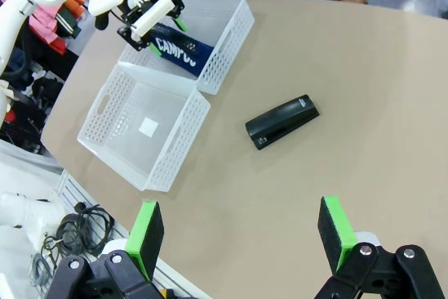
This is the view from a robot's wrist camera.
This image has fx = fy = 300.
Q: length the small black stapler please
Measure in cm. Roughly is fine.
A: 11 centimetres
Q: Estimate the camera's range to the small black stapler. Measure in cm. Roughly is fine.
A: 46 centimetres
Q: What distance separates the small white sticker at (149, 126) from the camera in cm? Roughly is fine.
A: 65 centimetres
